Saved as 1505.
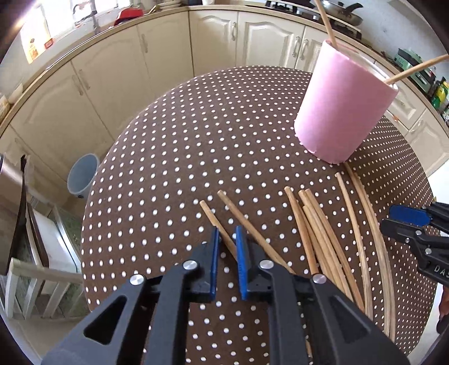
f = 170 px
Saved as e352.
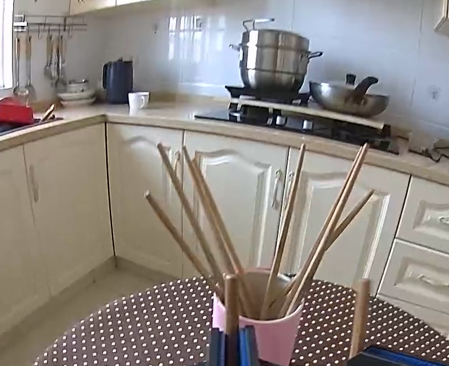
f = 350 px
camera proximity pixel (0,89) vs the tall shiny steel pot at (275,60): tall shiny steel pot at (275,60)
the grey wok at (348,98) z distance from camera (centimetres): 111
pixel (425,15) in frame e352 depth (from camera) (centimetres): 117
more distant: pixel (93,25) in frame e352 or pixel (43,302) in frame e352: pixel (93,25) in frame e352
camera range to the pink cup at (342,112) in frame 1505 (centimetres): 11
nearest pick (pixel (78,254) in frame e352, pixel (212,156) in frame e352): pixel (212,156) in frame e352
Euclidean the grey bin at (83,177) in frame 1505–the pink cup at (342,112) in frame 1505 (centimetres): 108
